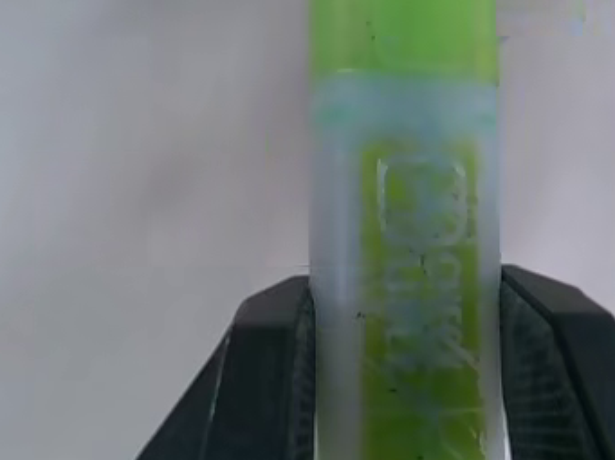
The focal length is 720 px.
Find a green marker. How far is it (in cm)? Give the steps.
Position in the image: (406, 224)
Endpoints: (311, 249), (498, 247)
Apparent size = sqrt((498 - 311)^2 + (249 - 247)^2) = 187 px
Real size: about 2.4 cm
Depth = focal length * real size / apparent size = 720 * 2.4 / 187 = 9.2 cm
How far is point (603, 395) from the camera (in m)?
0.065
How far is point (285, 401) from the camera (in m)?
0.066
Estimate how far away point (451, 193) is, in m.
0.090
